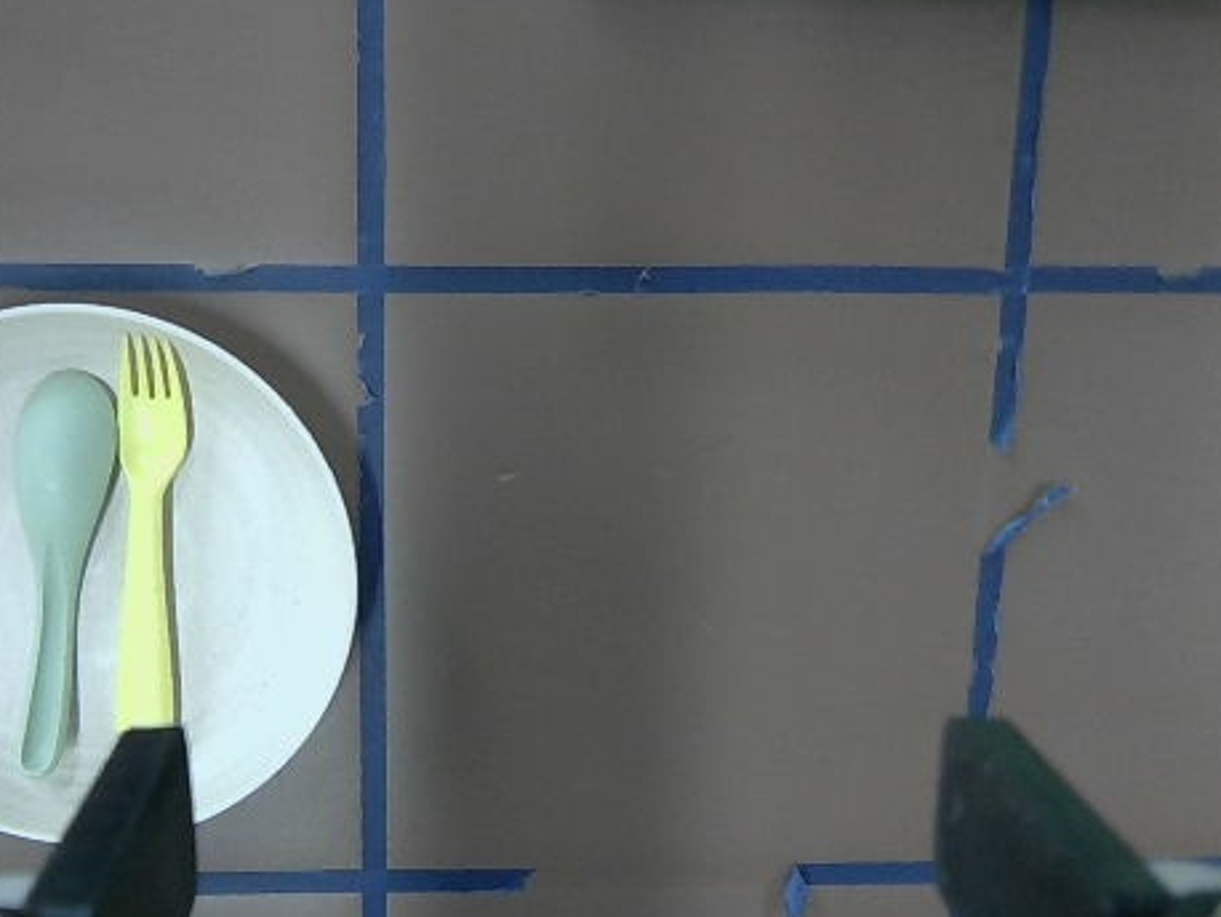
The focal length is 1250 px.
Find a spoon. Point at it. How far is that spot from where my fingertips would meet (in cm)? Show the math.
Where the fingertips would meet: at (562, 753), depth ≈ 15.9 cm
Spoon: at (67, 430), depth ≈ 44.1 cm
Ahead = object depth - fingertip depth = 44.1 - 15.9 = 28.2 cm
Right of the fingertips ≈ -15.4 cm
Down from the fingertips ≈ -4.6 cm
Total distance = √(ahead² + right² + down²) = √(28.2² + (-15.4)² + (-4.6)²) = 32.5 cm
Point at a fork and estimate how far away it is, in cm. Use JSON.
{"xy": [150, 374], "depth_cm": 44.0}
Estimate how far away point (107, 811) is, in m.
0.12
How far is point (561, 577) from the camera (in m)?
0.47
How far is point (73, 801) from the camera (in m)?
0.47
